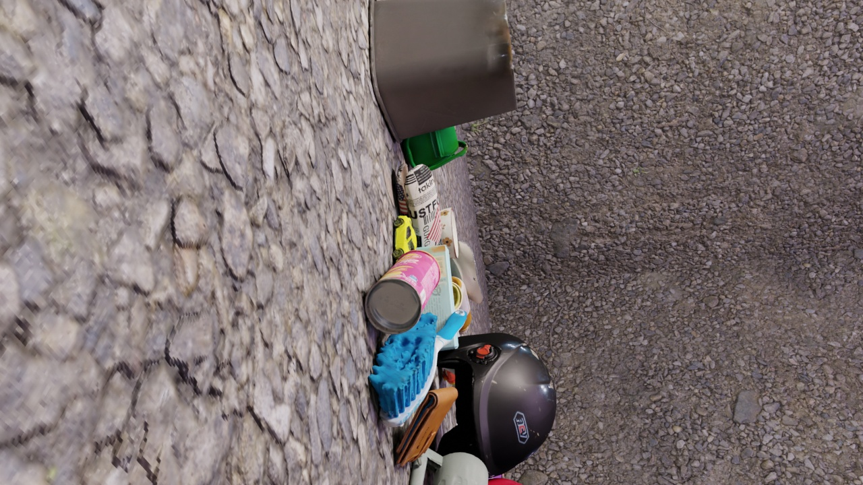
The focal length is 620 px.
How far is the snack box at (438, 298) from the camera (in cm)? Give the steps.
Opposite edges: (434, 245), (444, 350)
True size across the line of sight ≈ 17.4 cm
Size in the image = sqrt((444 - 434)^2 + (350 - 245)^2) = 105 px
Distance = focal length * true size / size in the image = 620 * 17.4 / 105 = 102.7 cm
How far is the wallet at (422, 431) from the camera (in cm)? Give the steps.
Opposite edges: (446, 387), (402, 466)
True size across the line of sight ≈ 12.5 cm
Size in the image = sqrt((446 - 402)^2 + (466 - 387)^2) = 90 px
Distance = focal length * true size / size in the image = 620 * 12.5 / 90 = 86.1 cm
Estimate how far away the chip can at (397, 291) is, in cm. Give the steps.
Opposite edges: (436, 260), (373, 326)
True size across the line of sight ≈ 12.2 cm
Size in the image = sqrt((436 - 373)^2 + (326 - 260)^2) = 91 px
Distance = focal length * true size / size in the image = 620 * 12.2 / 91 = 83.1 cm
